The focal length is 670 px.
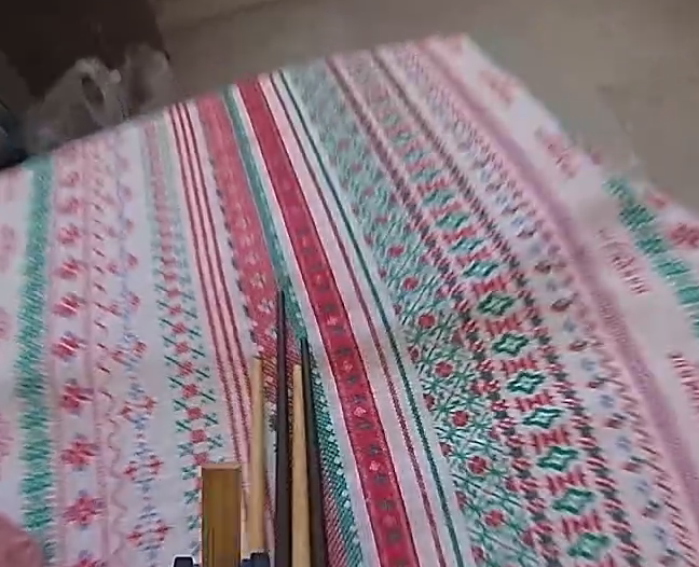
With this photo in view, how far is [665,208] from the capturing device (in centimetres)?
31.7

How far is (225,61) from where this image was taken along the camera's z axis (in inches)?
39.25

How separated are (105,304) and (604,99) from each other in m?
0.701

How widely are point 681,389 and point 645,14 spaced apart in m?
0.891

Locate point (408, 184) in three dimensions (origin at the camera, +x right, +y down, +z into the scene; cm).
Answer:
(3.1, -5.1, 33.6)

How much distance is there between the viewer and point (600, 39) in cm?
88.4

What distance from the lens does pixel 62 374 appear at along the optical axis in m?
0.298

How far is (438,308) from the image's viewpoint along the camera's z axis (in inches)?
11.04

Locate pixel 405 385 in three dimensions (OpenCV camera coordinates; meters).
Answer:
(0.023, 0.041, 0.269)

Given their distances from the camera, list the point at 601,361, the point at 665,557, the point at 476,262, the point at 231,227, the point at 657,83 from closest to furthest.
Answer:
the point at 665,557, the point at 601,361, the point at 476,262, the point at 231,227, the point at 657,83

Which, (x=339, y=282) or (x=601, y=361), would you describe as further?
(x=339, y=282)

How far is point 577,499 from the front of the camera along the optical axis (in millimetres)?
227

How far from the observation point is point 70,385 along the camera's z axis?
0.966 feet

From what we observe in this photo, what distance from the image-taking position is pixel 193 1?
1.063m

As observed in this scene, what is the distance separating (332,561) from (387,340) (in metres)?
0.096

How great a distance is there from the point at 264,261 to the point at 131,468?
11.6 cm

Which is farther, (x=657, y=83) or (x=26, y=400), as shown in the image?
(x=657, y=83)

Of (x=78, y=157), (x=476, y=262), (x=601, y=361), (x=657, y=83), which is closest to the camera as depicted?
(x=601, y=361)

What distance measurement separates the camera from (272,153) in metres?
0.374

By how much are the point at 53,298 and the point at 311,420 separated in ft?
0.546

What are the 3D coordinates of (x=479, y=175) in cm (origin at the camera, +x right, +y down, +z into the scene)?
(6.7, -5.6, 33.4)

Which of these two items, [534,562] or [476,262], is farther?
[476,262]

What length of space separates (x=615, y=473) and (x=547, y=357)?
0.058 meters
